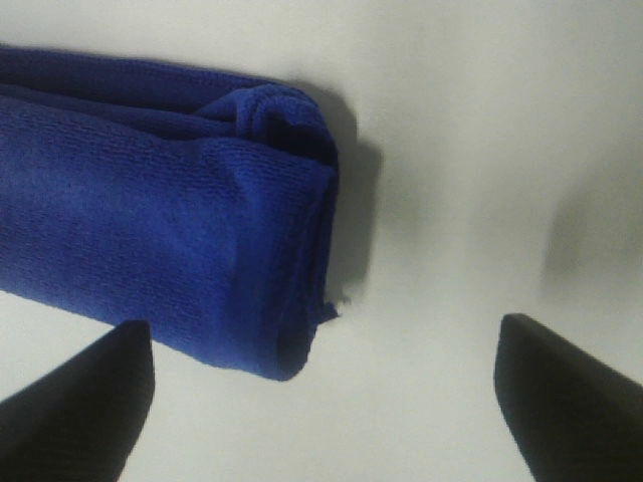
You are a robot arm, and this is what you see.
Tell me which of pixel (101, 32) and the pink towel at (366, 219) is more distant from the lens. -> This photo doesn't show any pink towel.
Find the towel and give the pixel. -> (152, 231)
